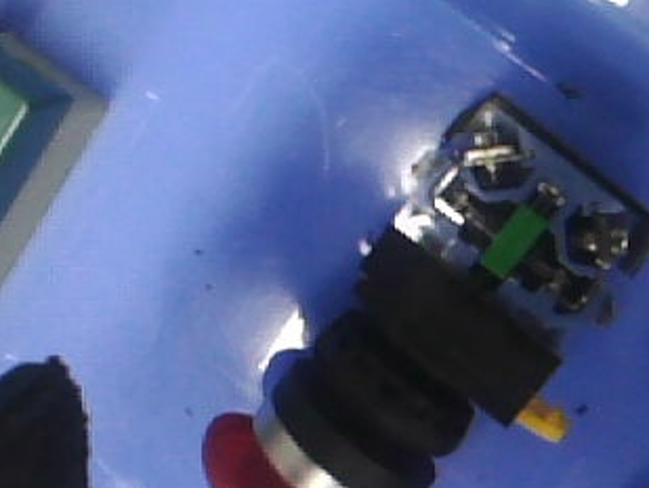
Give the depth of the flat blue tray at <255, 1> relative to the camera.
Answer:
7.3 in, roughly.
Can you estimate how far the surface at <160, 247> is from the surface at <162, 442>?
Answer:
roughly 1.5 in
I want the one farther from the camera, the surface at <248, 141> or the button at <404, 402>.
Answer:
The surface at <248, 141> is further away.
